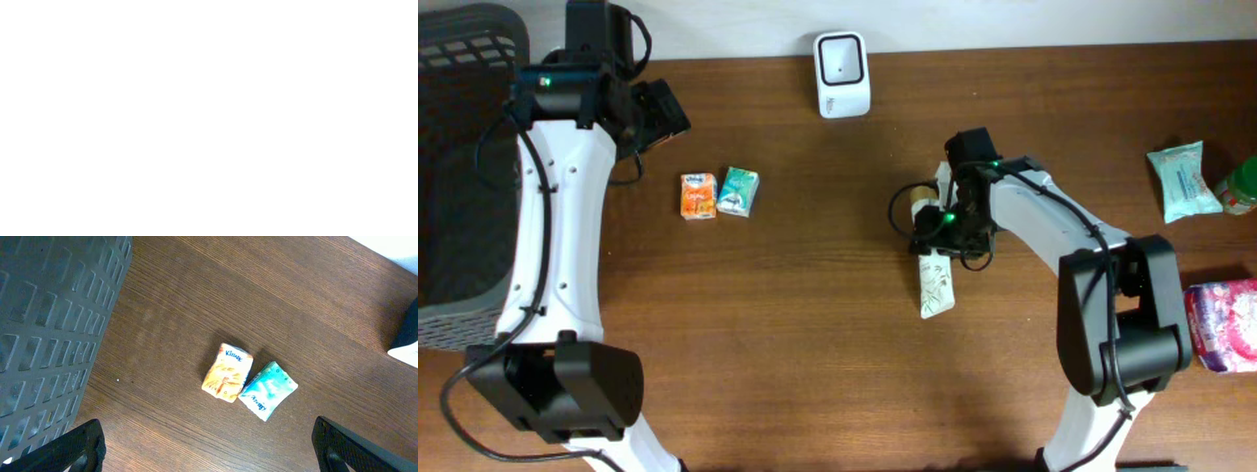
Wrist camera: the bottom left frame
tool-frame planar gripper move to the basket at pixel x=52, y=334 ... left 132 mm; up 9 mm
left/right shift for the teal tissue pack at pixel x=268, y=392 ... right 85 mm
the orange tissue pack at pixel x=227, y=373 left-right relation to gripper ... right
